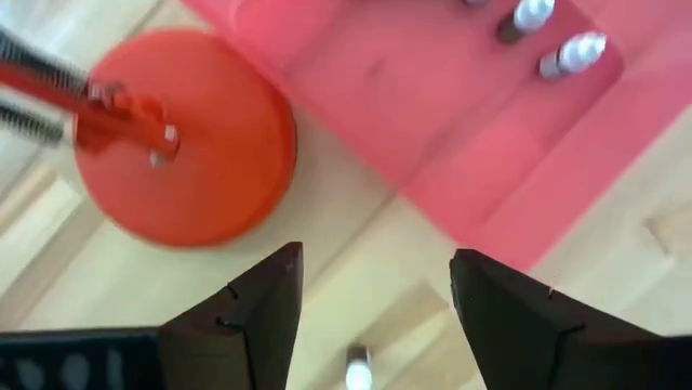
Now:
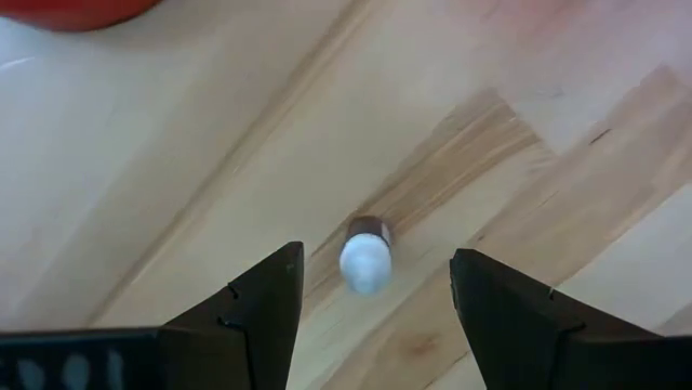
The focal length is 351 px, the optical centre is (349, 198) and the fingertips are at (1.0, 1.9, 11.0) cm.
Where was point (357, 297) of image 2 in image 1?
out of view
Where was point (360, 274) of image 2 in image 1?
[356, 385]
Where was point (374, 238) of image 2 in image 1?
[363, 364]
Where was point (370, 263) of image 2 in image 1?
[361, 378]
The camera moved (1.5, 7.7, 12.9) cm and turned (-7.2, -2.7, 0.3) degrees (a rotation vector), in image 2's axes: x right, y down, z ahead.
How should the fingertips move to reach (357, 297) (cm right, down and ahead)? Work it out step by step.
Match in image 1: out of view, so can't triangulate
Depth by eye ≈ 16.1 cm
Right of the camera = (x - centre x) · depth / focal length = (357 - 349) · 16.1 / 351 = 0.4 cm
Down from the camera = (y - centre y) · depth / focal length = (297 - 198) · 16.1 / 351 = 4.5 cm
Offset = (right, down, depth) - fingertips = (0.4, 4.5, 16.1) - (1.0, 1.9, 11.0) = (-0.6, 2.6, 5.1) cm
Between the fingers? no
